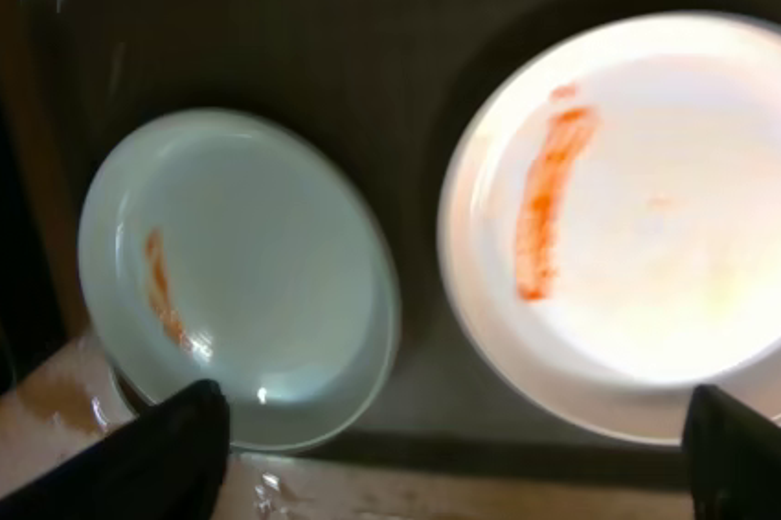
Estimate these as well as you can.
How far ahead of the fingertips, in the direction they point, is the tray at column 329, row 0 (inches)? 9.0 inches.
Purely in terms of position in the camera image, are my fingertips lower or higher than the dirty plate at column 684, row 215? Lower.
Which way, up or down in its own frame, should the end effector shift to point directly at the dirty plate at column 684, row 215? Down.
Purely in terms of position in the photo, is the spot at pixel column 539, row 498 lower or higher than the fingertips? Lower.
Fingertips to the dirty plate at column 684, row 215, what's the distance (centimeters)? 20.2 centimeters.
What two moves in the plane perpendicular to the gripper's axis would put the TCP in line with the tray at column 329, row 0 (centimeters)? 6.1 centimeters to the left, then 3.7 centimeters up.
